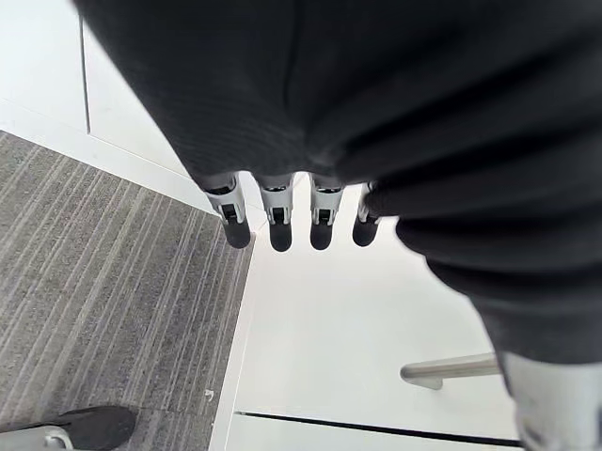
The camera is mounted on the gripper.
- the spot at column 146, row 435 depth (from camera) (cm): 48.5
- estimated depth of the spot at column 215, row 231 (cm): 69.3
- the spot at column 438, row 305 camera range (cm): 23.0
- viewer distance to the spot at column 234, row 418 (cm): 50.1
